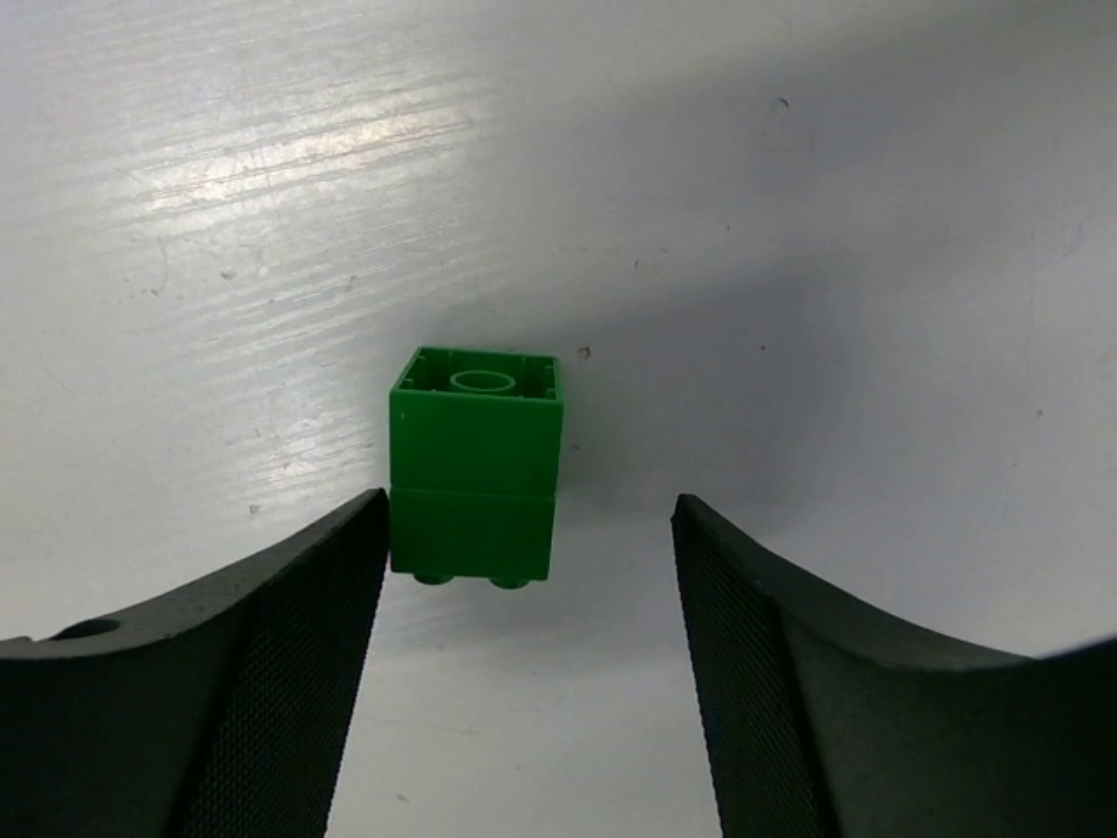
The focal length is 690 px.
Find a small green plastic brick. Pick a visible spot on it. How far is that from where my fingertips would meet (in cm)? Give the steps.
Where the fingertips would meet: pixel (528, 504), depth ≈ 14.9 cm
Small green plastic brick: pixel (475, 426), depth ≈ 12.3 cm
Forward = object depth − fingertip depth = 12.3 − 14.9 = -2.6 cm
Right of the fingertips ≈ -0.9 cm
Down from the fingertips ≈ -1.7 cm
Straight-line distance = √(forward² + right² + down²) = √((-2.6)² + (-0.9)² + (-1.7)²) = 3.2 cm
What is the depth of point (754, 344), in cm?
15.3
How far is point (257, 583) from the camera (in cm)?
9.2
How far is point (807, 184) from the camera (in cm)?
14.2
